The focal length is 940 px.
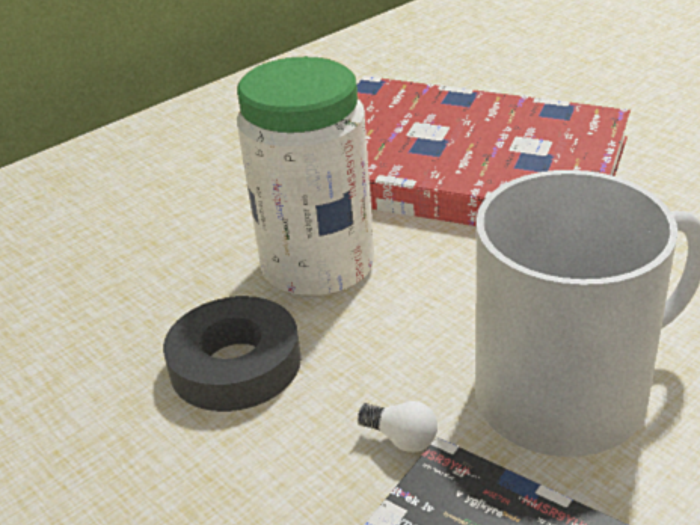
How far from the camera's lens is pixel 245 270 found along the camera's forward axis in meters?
0.572

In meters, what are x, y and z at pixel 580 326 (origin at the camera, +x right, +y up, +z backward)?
(0.096, -0.027, -0.387)

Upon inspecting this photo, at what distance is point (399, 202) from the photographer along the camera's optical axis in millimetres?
604

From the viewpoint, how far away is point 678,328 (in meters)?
0.501

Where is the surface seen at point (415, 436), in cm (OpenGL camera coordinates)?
(3.0, -8.1, -43.2)

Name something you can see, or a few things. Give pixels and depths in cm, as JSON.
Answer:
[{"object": "jar", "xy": [307, 174], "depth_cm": 49.1}, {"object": "bulb", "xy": [402, 424], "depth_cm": 43.4}, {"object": "book", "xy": [474, 144], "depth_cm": 63.0}]

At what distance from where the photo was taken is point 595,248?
46.1cm

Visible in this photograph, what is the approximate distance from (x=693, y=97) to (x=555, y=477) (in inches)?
15.80

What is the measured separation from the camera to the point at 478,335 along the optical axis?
1.439 ft

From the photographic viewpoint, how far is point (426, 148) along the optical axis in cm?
62.9

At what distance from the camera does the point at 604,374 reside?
0.405 metres

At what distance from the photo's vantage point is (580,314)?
38.3cm

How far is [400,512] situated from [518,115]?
355 mm

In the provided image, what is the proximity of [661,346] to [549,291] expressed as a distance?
0.143m
